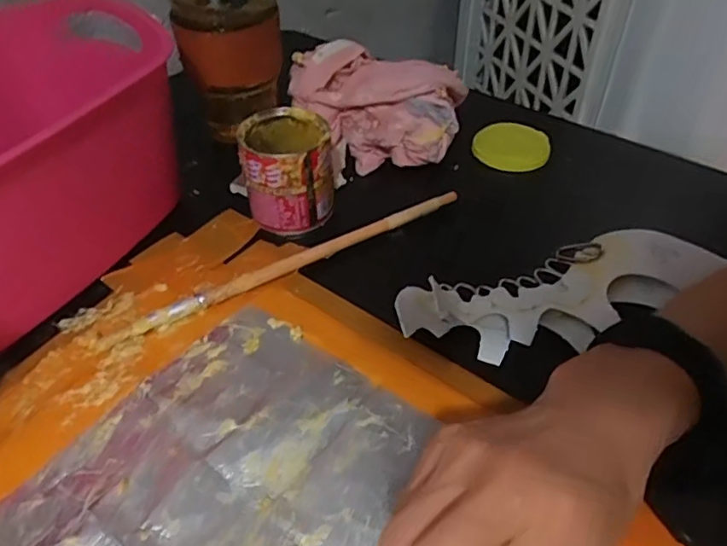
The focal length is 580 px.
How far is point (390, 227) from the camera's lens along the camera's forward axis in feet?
1.374

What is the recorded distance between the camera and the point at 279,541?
0.884 ft

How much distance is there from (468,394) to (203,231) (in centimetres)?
22.5

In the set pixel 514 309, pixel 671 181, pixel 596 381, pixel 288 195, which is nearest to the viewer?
pixel 596 381

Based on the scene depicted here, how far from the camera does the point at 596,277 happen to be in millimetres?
372

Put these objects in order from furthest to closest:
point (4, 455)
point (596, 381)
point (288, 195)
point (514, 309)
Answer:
point (288, 195)
point (514, 309)
point (4, 455)
point (596, 381)

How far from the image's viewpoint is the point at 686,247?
366 mm

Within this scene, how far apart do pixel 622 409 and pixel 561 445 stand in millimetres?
42

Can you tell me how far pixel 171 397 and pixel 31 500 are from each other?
0.263 feet

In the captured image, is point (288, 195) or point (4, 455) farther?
point (288, 195)

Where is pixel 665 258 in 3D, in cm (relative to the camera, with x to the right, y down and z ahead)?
(18.9, -0.9, 36.3)

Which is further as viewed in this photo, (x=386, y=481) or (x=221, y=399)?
(x=221, y=399)

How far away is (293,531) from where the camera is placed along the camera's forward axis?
272 millimetres

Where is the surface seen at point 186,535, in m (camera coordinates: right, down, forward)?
(-0.083, 0.123, 0.270)

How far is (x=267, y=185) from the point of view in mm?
395

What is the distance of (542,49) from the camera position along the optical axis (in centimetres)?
65.6

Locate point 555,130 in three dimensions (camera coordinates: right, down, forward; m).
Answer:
(0.161, -0.120, 0.487)

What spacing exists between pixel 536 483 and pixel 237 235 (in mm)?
292

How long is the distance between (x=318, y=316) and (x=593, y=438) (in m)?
0.184

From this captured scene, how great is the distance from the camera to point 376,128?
46.5cm

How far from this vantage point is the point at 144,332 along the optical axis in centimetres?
35.4

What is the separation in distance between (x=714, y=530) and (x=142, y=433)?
0.907 ft
